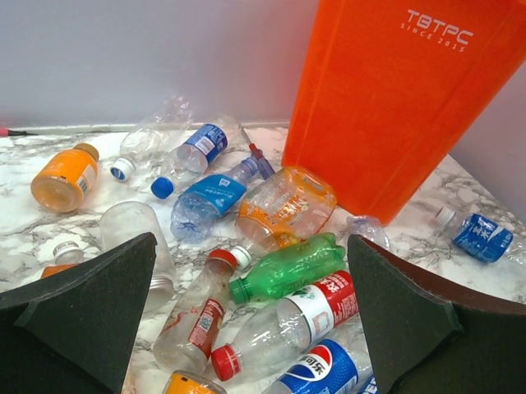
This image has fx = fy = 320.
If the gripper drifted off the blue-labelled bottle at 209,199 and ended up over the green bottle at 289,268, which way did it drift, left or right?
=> Right.
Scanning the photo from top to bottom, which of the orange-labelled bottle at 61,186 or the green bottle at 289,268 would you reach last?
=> The green bottle.
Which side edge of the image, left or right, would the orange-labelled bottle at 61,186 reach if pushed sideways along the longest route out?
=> Right.
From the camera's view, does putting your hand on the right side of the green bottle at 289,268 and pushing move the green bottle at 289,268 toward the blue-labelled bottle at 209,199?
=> Yes.
